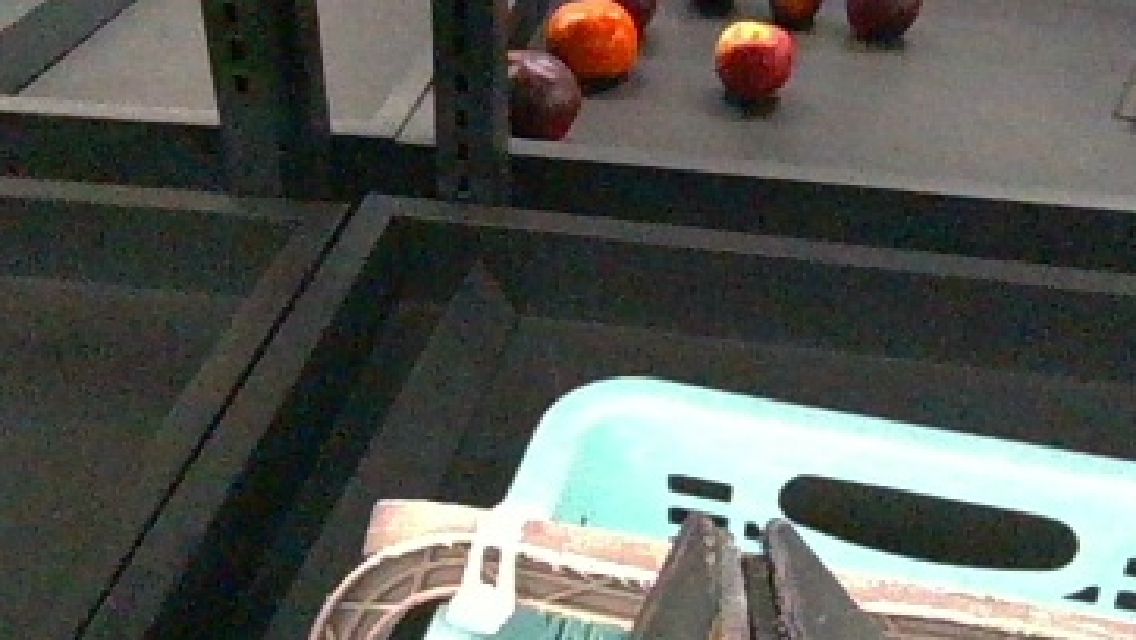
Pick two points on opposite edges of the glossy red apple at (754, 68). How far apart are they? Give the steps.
True size ~ 7.7 cm
Edges: (754, 23), (754, 101)
Apparent size = 101 - 23 = 78 px
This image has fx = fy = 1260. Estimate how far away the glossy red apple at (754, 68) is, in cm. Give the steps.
Depth = focal length * true size / apparent size = 1260 * 7.7 / 78 = 124.4 cm
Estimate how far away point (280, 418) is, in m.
0.673
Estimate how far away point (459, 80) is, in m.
0.830
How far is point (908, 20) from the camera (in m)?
1.349
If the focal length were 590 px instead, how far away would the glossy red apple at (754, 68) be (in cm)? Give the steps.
Depth = focal length * true size / apparent size = 590 * 7.7 / 78 = 58.2 cm
